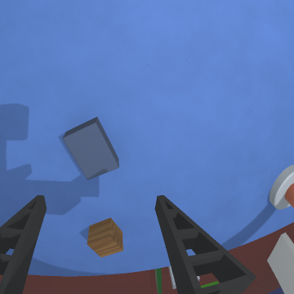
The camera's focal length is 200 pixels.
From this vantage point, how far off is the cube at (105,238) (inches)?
9.9 in.

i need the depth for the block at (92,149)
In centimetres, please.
21.0 cm.

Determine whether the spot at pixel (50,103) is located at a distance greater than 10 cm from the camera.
Yes.

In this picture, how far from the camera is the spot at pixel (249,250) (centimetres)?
190.7 cm.

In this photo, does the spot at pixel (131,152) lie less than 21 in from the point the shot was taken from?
Yes.

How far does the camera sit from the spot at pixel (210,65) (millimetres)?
218 mm.

